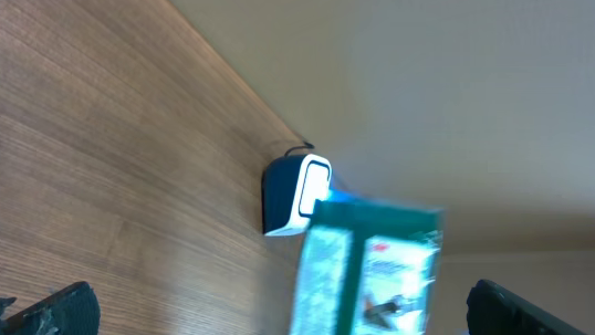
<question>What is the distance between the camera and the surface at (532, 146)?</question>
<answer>Approximately 0.61 metres.</answer>
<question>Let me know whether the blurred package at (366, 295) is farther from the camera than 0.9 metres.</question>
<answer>No.</answer>
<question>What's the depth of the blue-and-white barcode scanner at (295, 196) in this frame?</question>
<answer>Approximately 0.50 metres.</answer>
